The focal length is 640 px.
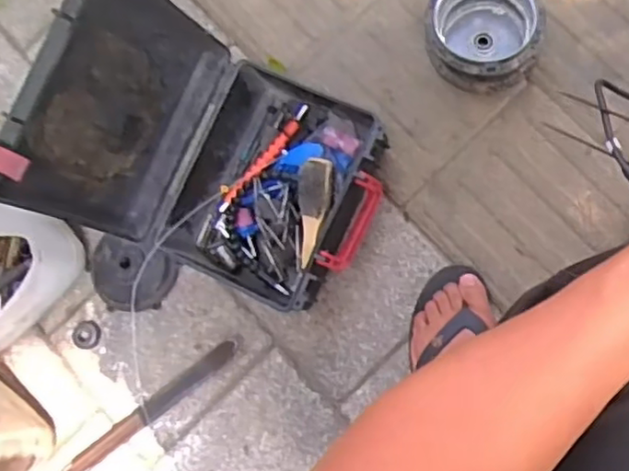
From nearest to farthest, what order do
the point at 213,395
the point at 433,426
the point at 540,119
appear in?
1. the point at 433,426
2. the point at 540,119
3. the point at 213,395

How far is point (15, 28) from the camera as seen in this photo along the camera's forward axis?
1.101 m

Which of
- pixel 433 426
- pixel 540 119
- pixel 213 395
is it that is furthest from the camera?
pixel 213 395

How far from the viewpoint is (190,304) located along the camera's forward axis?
95.5cm

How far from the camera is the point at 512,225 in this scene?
2.671ft

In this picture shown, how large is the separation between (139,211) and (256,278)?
0.569 ft

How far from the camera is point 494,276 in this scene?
2.667 ft

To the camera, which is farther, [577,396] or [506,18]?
[506,18]

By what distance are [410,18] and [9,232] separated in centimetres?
66.3

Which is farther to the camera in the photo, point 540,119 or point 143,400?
point 143,400

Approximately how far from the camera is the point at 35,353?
39.71 inches

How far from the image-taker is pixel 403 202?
87.2 cm

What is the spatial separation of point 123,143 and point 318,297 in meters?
0.308

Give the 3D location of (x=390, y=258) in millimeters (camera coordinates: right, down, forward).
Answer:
(107, 31, 869)

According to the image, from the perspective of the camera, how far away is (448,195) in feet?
2.763

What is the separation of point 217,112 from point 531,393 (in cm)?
67.7

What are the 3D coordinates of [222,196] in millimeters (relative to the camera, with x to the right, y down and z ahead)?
(-124, -53, 944)

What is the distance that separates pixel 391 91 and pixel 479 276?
29.0 cm

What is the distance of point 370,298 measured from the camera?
867 millimetres

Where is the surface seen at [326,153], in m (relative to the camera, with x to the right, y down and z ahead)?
(0.021, -0.111, 0.886)

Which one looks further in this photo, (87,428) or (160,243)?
(87,428)

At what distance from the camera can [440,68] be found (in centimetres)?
85.1

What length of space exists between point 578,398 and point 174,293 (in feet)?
2.440
